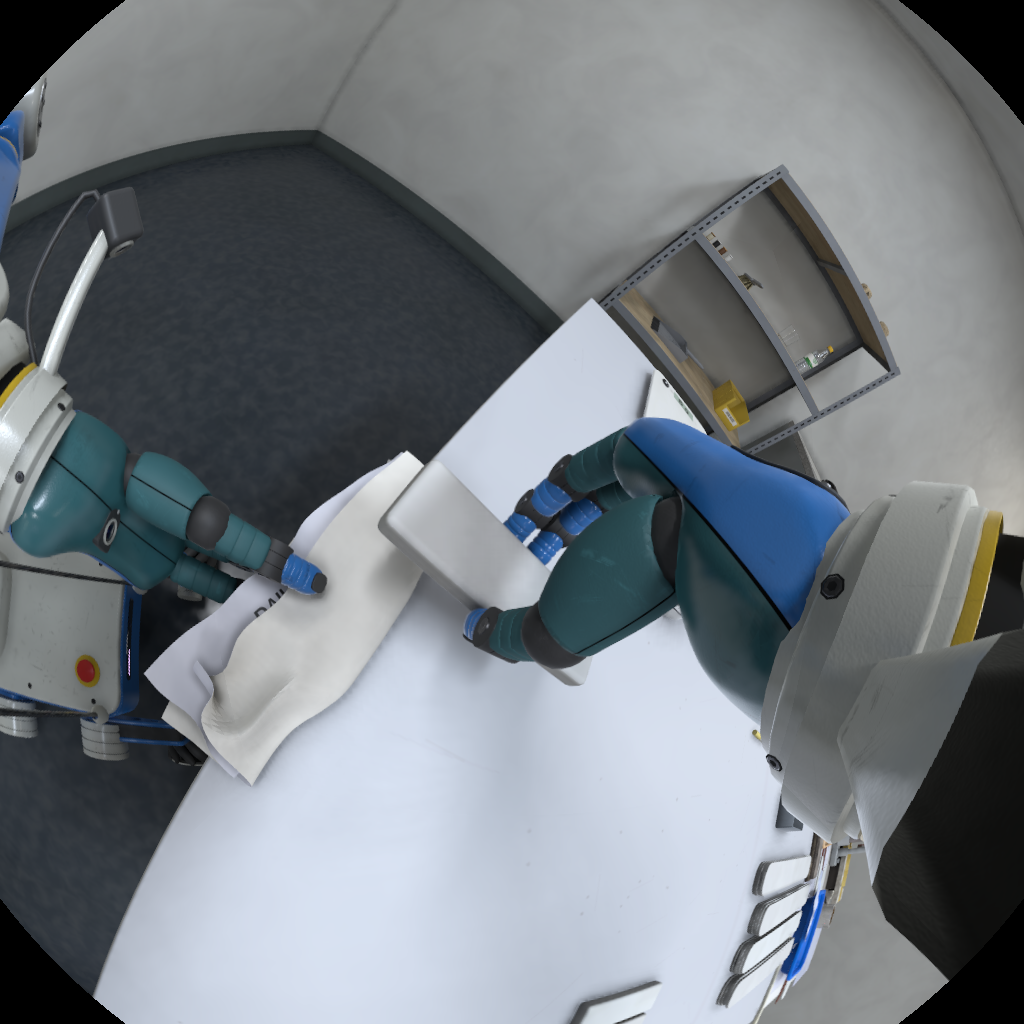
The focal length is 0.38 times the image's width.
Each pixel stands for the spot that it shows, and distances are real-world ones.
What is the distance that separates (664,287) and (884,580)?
6.985ft

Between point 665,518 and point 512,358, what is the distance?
5.972 feet

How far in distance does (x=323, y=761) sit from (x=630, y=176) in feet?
7.21

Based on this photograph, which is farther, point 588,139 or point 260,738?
point 588,139

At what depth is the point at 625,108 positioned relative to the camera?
3.432 feet

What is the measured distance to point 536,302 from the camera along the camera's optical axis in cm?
197.2

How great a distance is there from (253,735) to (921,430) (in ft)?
9.60

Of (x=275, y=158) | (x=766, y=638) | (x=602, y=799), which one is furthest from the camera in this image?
(x=275, y=158)

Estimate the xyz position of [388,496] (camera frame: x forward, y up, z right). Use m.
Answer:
(0.217, 0.009, -0.072)

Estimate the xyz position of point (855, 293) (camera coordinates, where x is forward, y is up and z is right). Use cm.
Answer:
(99.1, 93.3, 146.6)

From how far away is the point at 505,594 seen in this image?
0.545ft

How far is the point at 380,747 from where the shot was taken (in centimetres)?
17.4

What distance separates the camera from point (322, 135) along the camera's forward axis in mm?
1457

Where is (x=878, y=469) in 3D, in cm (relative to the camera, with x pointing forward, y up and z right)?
(166.1, 27.0, 232.7)

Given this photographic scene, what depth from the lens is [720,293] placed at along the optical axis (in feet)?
5.07

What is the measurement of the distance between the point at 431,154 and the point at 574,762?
258.7 centimetres

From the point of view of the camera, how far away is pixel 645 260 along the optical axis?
159.4 cm

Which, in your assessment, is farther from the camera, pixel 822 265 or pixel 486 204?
pixel 486 204

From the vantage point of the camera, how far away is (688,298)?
1.64 meters

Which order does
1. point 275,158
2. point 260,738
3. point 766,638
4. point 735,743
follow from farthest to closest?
point 275,158
point 735,743
point 260,738
point 766,638

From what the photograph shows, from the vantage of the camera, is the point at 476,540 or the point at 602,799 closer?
the point at 476,540

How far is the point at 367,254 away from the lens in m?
1.42

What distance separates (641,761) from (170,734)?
27.48 inches
